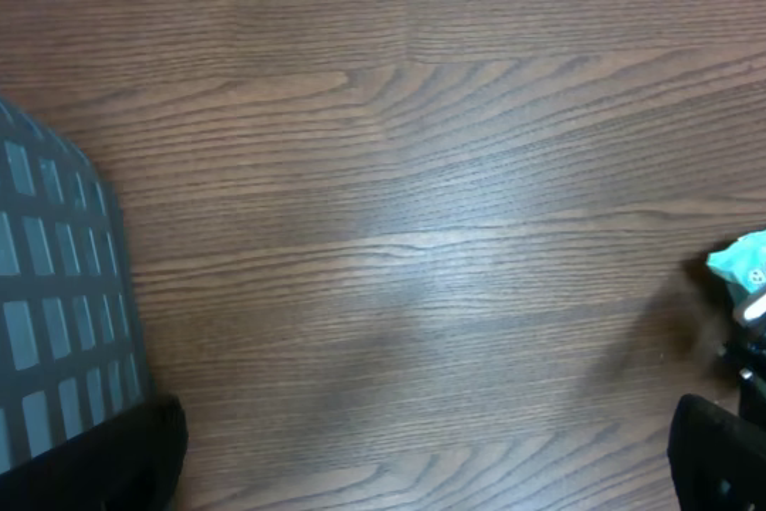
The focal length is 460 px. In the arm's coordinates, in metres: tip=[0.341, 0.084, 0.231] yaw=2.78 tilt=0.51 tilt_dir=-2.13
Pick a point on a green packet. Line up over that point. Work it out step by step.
Green packet: at (763, 254)
Spot straight below the gripper: (381, 319)
Gap right in the image ≈ 0.280 m
Gap up in the image ≈ 0.050 m
Image right, in the arm's axes = (cos(yaw), sin(yaw)) = (cos(2.78), sin(2.78)) = (-0.935, 0.354)
Image up, in the arm's axes = (-sin(yaw), cos(yaw)) = (-0.354, -0.935)
Move = gap right × image right + gap up × image up = 0.280 × (-0.935, 0.354) + 0.050 × (-0.354, -0.935) = (-0.280, 0.052) m
Goal = tip + move = (0.341, 0.084) + (-0.280, 0.052) = (0.061, 0.136) m
Length of the move = √((-0.280)² + 0.052²) = 0.285 m
Lined up before the move (within 0.02 m)? 0.285 ≥ 0.02, so no
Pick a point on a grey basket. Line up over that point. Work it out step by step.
Grey basket: at (57, 374)
Spot straight below the gripper: (381, 319)
Gap right in the image ≈ -0.142 m
Gap up in the image ≈ -0.014 m
Image right, in the arm's axes = (cos(yaw), sin(yaw)) = (cos(2.78), sin(2.78)) = (-0.935, 0.354)
Image up, in the arm's axes = (-sin(yaw), cos(yaw)) = (-0.354, -0.935)
Move = gap right × image right + gap up × image up = -0.142 × (-0.935, 0.354) + (-0.014) × (-0.354, -0.935) = (0.138, -0.037) m
Goal = tip + move = (0.341, 0.084) + (0.138, -0.037) = (0.479, 0.047) m
Length of the move = √(0.138² + (-0.037)²) = 0.143 m
Lined up before the move (within 0.02 m)? 0.143 ≥ 0.02, so no
